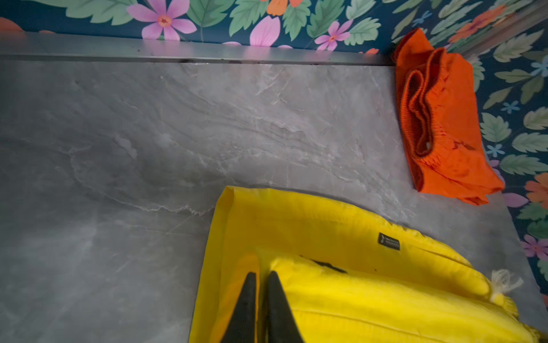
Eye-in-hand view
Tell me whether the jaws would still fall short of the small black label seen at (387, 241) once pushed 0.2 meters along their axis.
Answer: no
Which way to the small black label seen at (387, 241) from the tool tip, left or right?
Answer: right
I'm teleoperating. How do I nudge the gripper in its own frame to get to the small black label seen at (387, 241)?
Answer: right 0.174 meters, down 0.109 meters, forward 0.133 meters
